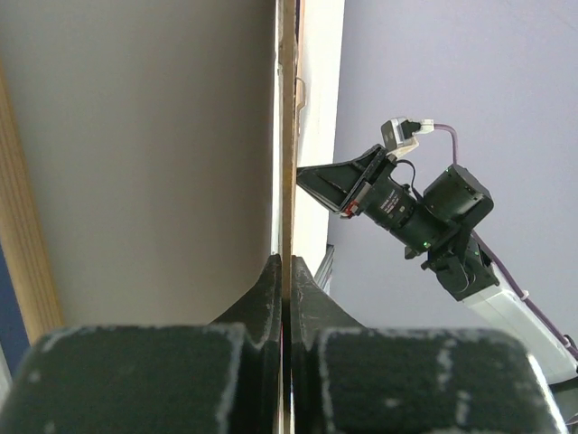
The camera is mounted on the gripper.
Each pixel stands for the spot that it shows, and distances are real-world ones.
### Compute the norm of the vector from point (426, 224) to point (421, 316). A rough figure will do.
0.52 m.

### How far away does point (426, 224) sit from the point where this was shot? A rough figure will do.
0.45 m.

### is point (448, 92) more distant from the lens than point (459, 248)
Yes.

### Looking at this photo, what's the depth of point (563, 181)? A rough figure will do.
0.70 m.

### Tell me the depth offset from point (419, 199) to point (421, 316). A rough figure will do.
0.43 m.

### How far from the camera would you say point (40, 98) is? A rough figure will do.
0.13 m.

